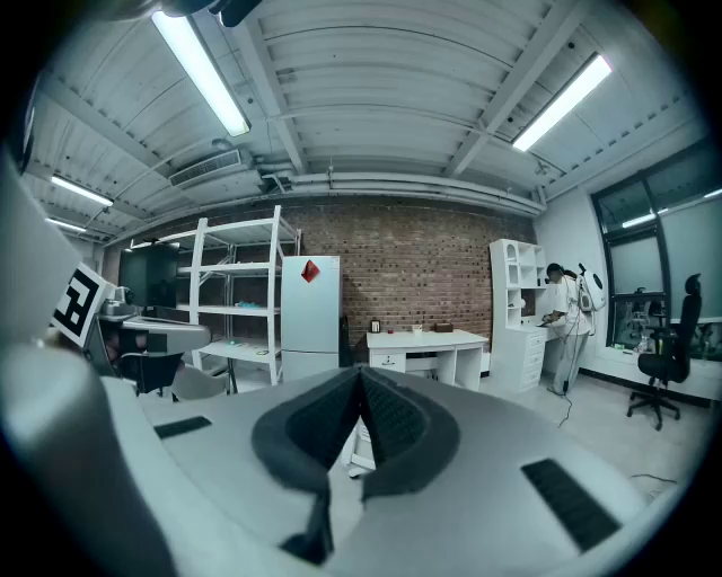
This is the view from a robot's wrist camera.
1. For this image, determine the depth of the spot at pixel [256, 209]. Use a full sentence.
By my estimate, the spot at pixel [256, 209] is 6.9 ft from the camera.
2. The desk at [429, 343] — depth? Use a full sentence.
By my estimate, the desk at [429, 343] is 4.9 ft from the camera.
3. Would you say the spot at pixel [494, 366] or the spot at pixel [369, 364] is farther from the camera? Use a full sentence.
In this photo, of the spot at pixel [494, 366] and the spot at pixel [369, 364], the more distant one is the spot at pixel [494, 366].
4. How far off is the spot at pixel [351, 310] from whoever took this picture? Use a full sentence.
From where the picture was taken, the spot at pixel [351, 310] is about 6.6 ft away.
